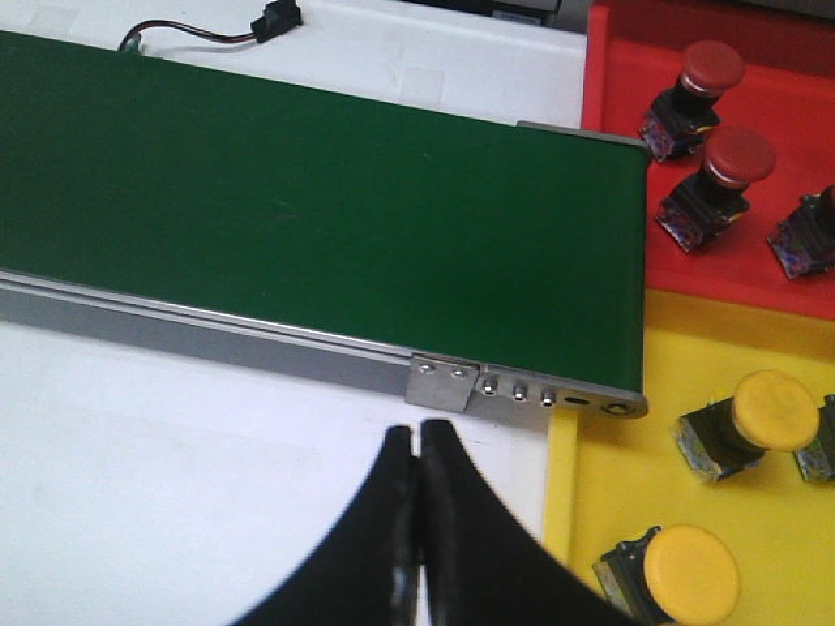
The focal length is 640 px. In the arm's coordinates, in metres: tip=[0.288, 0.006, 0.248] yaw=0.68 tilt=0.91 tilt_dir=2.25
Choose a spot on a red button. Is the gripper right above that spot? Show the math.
Red button: at (714, 65)
Where the gripper would land: (427, 610)
Offset right in the image ≈ 0.184 m
Offset up in the image ≈ 0.283 m
Image right, in the arm's axes = (cos(yaw), sin(yaw)) = (cos(0.68), sin(0.68)) = (0.778, 0.629)
Image up, in the arm's axes = (-sin(yaw), cos(yaw)) = (-0.629, 0.778)
Move = offset right * image right + offset up * image up = 0.184 * (0.778, 0.629) + 0.283 * (-0.629, 0.778) = (-0.035, 0.336) m
New position = tip + move = (0.288, 0.006) + (-0.035, 0.336) = (0.253, 0.342) m
Length of the move = sqrt((-0.035)^2 + 0.336^2) = 0.338 m
Lined up (within 0.02 m)? 0.338 >= 0.02, so no
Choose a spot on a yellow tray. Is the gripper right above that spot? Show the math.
Yellow tray: at (621, 479)
Where the gripper would land: (427, 610)
Offset right in the image ≈ 0.107 m
Offset up in the image ≈ 0.060 m
Image right, in the arm's axes = (cos(yaw), sin(yaw)) = (cos(0.68), sin(0.68)) = (0.778, 0.629)
Image up, in the arm's axes = (-sin(yaw), cos(yaw)) = (-0.629, 0.778)
Move = offset right * image right + offset up * image up = 0.107 * (0.778, 0.629) + 0.060 * (-0.629, 0.778) = (0.046, 0.114) m
New position = tip + move = (0.288, 0.006) + (0.046, 0.114) = (0.334, 0.120) m
Length of the move = sqrt(0.046^2 + 0.114^2) = 0.123 m
Lined up (within 0.02 m)? 0.123 >= 0.02, so no
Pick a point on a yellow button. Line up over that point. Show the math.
Yellow button: at (775, 411)
Where the gripper would land: (427, 610)
Offset right in the image ≈ 0.160 m
Offset up in the image ≈ 0.070 m
Image right, in the arm's axes = (cos(yaw), sin(yaw)) = (cos(0.68), sin(0.68)) = (0.778, 0.629)
Image up, in the arm's axes = (-sin(yaw), cos(yaw)) = (-0.629, 0.778)
Move = offset right * image right + offset up * image up = 0.160 * (0.778, 0.629) + 0.070 * (-0.629, 0.778) = (0.080, 0.155) m
New position = tip + move = (0.288, 0.006) + (0.080, 0.155) = (0.368, 0.161) m
Length of the move = sqrt(0.080^2 + 0.155^2) = 0.174 m
Lined up already (within 0.02 m)? 0.174 >= 0.02, so no
